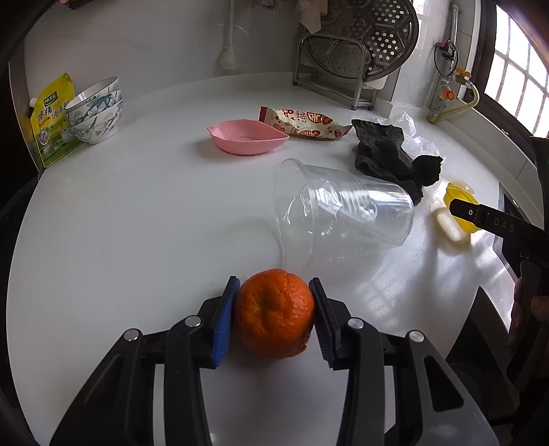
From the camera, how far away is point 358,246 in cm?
11.9

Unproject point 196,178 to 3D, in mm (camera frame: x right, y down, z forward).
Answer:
(-78, -50, 195)

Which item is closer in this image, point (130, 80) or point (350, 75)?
point (130, 80)

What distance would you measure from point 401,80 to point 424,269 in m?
0.46

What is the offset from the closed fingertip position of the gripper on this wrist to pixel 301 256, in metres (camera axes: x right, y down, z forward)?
(0.019, -0.016, 0.018)

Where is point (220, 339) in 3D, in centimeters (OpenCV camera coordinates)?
(-2.2, 4.4, 7.4)

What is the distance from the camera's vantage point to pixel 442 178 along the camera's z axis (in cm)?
25.1

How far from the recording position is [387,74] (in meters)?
0.28

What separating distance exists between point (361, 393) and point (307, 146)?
0.845 ft

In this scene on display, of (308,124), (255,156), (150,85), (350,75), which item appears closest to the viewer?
(255,156)

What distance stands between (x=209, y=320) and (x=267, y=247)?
0.256 ft

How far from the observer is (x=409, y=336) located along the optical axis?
0.06m

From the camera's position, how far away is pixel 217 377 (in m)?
0.09

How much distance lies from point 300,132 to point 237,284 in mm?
216

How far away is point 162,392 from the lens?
0.265 feet

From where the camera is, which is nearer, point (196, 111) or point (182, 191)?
point (182, 191)

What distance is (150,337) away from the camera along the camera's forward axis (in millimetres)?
69

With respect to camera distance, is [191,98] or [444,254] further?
[191,98]

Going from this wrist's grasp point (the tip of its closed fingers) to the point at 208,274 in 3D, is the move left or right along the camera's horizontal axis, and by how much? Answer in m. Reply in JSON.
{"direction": "left", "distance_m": 0.044}

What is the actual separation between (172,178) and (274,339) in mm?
182

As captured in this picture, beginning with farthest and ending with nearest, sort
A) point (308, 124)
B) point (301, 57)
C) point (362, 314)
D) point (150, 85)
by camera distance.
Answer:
point (301, 57), point (150, 85), point (308, 124), point (362, 314)

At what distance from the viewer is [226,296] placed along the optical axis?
9.8cm

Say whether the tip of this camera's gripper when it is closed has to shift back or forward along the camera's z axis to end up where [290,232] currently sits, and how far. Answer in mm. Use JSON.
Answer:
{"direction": "forward", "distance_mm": 30}

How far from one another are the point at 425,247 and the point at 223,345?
0.616ft

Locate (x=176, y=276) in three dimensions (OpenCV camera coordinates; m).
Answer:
(-0.067, 0.032, 0.130)

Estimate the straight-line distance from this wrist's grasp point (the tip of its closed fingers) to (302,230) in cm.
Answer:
5.2

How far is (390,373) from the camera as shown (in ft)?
0.31
